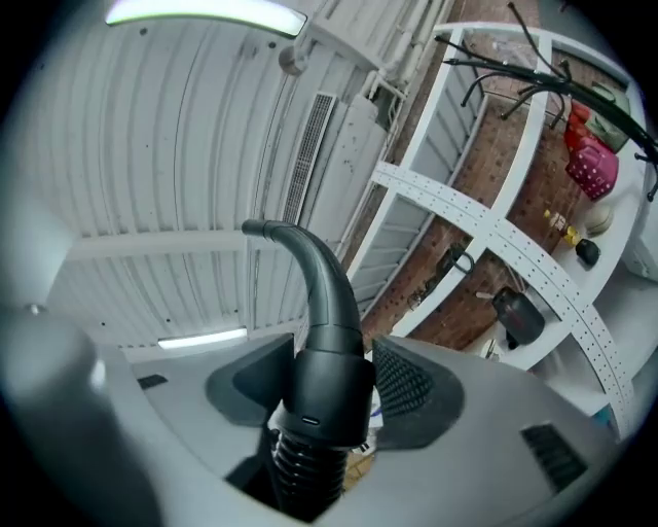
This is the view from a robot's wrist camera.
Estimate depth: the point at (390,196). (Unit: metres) 0.679 metres
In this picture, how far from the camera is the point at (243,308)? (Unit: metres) 2.180 metres
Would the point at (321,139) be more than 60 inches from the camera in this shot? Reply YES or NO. NO
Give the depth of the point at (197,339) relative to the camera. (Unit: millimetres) 1505 millimetres
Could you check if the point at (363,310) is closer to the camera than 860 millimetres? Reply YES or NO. NO
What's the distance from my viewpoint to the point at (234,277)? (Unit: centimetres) 178.7 centimetres
